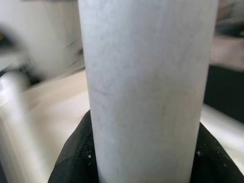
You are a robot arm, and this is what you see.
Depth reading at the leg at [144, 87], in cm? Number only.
5.5
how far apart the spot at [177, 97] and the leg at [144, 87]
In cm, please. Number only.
1.3
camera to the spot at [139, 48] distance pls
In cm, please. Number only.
5.3
